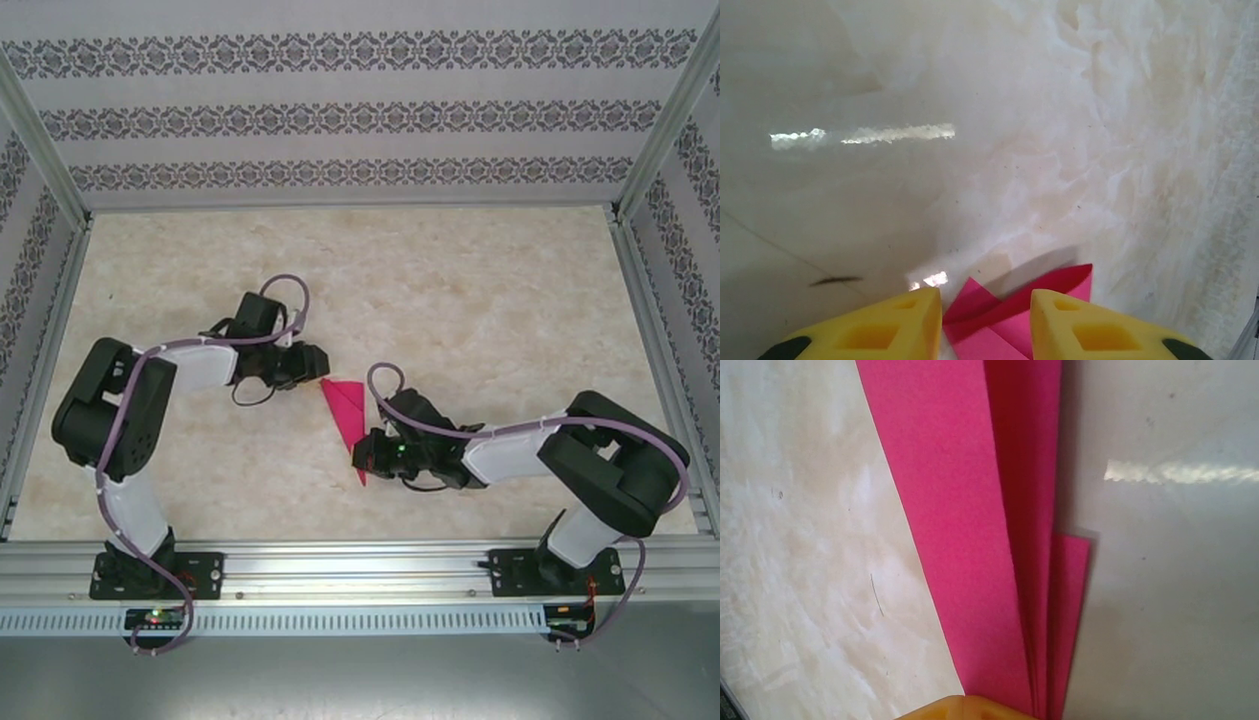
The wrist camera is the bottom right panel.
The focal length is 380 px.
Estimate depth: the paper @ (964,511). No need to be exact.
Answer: about 7 centimeters
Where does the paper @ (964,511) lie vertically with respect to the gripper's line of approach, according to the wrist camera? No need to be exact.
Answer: up 5 centimeters
